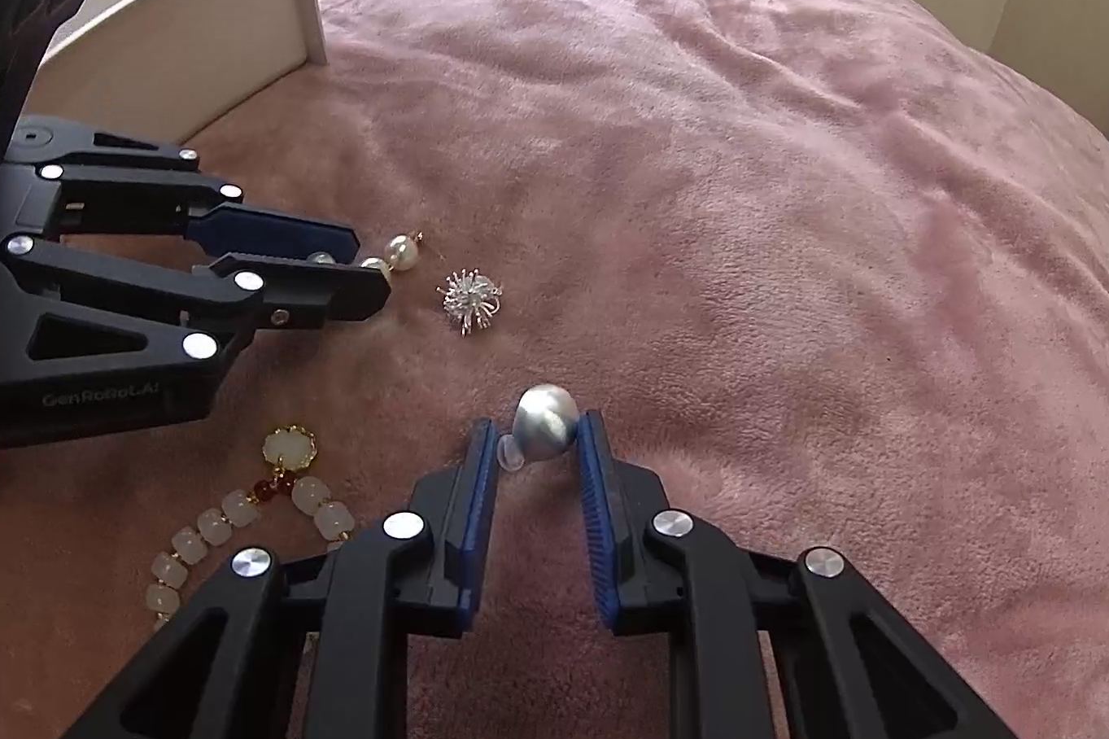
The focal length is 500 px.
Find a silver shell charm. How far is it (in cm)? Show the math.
Pixel: (469, 298)
Edges: (445, 310), (500, 289)
Apparent size = sqrt((500 - 445)**2 + (310 - 289)**2) = 59 px
Actual size ~ 1.9 cm
Depth = focal length * actual size / apparent size = 500 * 1.9 / 59 = 16.1 cm
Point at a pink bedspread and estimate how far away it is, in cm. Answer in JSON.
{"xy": [845, 279], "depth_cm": 15.0}
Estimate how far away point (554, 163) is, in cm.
19.8
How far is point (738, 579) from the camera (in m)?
0.065
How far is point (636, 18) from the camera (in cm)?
30.0
